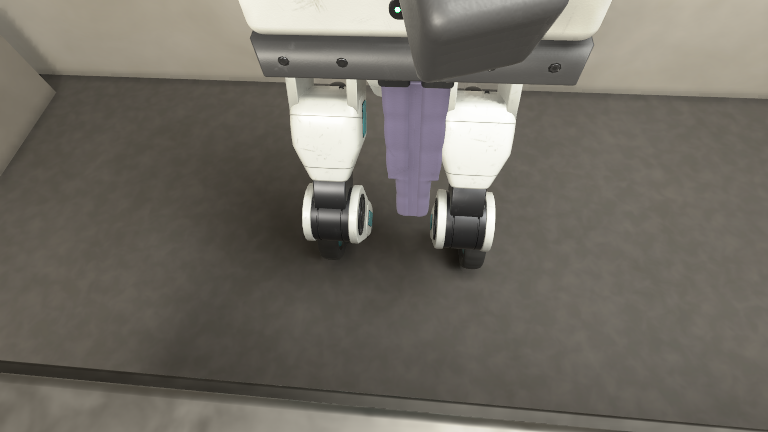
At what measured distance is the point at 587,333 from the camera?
3.643 ft

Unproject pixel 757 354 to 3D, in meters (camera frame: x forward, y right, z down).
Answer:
(1.068, 0.969, 0.359)

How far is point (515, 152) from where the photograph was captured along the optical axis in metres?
1.420

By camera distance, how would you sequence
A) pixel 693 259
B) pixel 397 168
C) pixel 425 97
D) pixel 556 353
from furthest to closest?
pixel 693 259 > pixel 556 353 > pixel 397 168 > pixel 425 97

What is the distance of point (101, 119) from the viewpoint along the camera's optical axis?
157.1 centimetres

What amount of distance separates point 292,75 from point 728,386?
133.9 cm

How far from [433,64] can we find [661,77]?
69.06 inches

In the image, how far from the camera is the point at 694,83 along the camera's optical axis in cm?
146.8

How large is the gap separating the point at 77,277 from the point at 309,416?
128.2 centimetres

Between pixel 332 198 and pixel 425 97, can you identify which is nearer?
pixel 425 97

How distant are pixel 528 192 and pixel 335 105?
0.863 meters

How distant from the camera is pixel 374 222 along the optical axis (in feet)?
4.279

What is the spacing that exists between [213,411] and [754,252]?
4.954 ft

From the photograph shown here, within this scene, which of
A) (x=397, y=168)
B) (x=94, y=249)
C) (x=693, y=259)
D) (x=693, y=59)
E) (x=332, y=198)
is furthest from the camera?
(x=693, y=59)

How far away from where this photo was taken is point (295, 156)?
1.447 m

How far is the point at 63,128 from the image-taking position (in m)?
1.555

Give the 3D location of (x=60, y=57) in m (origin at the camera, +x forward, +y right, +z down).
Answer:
(1.623, -1.276, -0.625)

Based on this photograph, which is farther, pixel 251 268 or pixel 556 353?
pixel 251 268

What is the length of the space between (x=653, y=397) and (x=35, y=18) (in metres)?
2.287

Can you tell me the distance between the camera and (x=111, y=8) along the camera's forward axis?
1.411 m

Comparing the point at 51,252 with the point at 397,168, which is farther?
the point at 51,252

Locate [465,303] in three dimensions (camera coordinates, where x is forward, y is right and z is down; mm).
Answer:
(1164, 230, 247)

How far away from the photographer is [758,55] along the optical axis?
1.351 m
